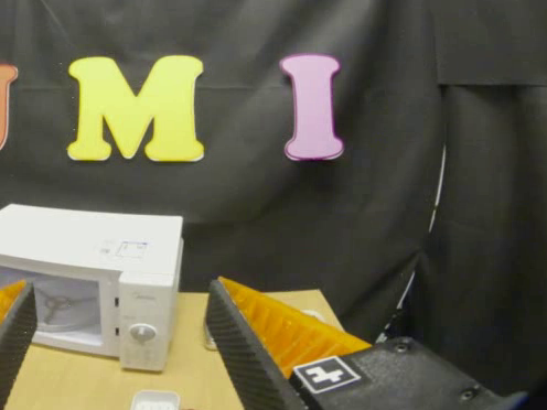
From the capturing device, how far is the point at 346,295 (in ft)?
3.681

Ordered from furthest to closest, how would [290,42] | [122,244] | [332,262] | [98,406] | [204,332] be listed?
[332,262], [290,42], [204,332], [122,244], [98,406]

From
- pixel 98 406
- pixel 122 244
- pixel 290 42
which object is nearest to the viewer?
pixel 98 406

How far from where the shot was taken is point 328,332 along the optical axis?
0.384 feet

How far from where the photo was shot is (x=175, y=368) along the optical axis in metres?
0.596

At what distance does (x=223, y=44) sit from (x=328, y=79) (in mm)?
305

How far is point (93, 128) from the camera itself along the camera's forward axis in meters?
0.794

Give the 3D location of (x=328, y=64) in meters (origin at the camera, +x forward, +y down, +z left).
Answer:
(0.898, -0.408, -0.179)

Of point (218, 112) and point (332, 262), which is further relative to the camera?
point (332, 262)

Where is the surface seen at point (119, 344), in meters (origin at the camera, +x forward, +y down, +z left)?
(0.506, 0.271, 0.222)

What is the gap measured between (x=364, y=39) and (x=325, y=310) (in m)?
0.804

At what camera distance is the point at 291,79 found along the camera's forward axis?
0.892 metres

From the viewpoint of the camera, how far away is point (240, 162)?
922mm

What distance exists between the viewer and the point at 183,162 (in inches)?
35.20

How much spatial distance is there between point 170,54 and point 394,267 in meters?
1.002

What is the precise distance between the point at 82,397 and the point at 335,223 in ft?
2.616

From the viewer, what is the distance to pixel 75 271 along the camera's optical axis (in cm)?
48.3

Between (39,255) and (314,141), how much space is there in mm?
735

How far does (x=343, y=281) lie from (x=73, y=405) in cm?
84.6

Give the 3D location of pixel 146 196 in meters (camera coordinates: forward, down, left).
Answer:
(0.893, -0.023, 0.337)

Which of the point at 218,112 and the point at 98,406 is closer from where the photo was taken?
the point at 98,406

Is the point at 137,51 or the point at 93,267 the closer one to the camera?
the point at 93,267

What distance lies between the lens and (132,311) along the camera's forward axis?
0.484 metres
